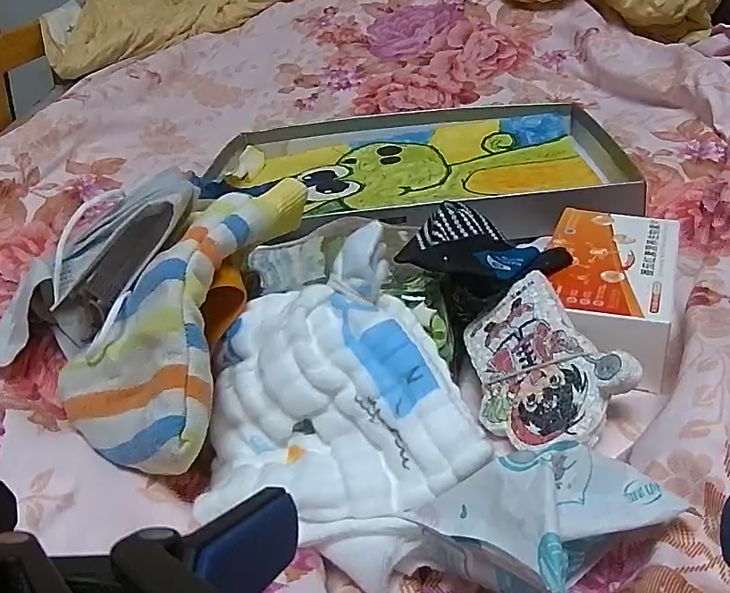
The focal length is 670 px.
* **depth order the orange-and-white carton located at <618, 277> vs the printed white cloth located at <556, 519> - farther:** orange-and-white carton
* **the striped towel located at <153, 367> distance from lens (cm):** 26.2
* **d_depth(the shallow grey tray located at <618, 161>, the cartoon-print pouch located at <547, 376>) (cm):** 22.0
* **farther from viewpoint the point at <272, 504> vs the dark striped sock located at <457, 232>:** dark striped sock located at <457, 232>
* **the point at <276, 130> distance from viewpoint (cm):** 67.2
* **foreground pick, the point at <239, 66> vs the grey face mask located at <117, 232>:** grey face mask located at <117, 232>
